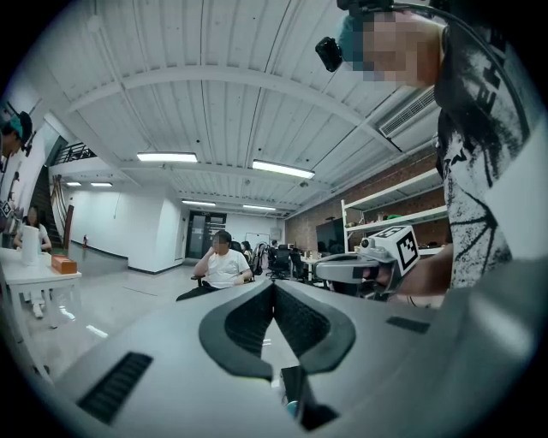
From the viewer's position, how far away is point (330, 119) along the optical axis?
5.098 ft

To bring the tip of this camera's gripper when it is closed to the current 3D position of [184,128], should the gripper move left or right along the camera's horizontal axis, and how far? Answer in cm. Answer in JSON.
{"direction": "left", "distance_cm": 149.1}

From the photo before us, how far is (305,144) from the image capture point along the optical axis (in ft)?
6.992

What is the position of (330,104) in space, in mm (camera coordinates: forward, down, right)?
(1165, -1346, 677)

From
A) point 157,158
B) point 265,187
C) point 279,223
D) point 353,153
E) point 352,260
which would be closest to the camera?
point 352,260

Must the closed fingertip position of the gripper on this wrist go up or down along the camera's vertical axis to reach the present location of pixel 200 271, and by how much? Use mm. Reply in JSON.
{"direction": "down", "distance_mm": 575}

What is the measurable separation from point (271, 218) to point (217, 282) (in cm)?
448.6

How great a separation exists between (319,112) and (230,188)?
336.1 cm

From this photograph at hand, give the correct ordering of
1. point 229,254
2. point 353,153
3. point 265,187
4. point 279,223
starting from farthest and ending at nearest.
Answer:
1. point 279,223
2. point 265,187
3. point 353,153
4. point 229,254

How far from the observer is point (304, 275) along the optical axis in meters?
3.269

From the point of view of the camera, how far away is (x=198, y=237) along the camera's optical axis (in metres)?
4.897

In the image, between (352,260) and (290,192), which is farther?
(290,192)

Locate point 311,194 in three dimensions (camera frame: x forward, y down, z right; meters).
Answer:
(4.401, -0.830, 1.349)

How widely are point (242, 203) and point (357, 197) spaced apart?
3.787 m

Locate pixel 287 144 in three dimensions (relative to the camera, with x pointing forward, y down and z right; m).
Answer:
(2.167, -1.355, 0.264)

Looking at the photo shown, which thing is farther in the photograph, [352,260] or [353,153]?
[353,153]

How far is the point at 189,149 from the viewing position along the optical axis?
85.34 inches

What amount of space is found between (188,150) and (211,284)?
254.0 cm

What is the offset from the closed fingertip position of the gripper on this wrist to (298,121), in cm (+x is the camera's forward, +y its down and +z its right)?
(154.8, -151.5, 37.6)

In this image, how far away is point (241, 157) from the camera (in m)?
2.571

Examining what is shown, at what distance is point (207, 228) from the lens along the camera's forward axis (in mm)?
5063

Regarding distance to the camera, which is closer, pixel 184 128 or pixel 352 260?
pixel 352 260

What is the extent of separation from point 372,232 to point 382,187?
91.4cm

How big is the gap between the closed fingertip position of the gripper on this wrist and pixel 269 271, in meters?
5.518

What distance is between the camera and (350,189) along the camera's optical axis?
2909 mm

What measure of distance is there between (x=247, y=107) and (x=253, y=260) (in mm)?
3328

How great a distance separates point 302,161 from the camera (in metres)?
2.621
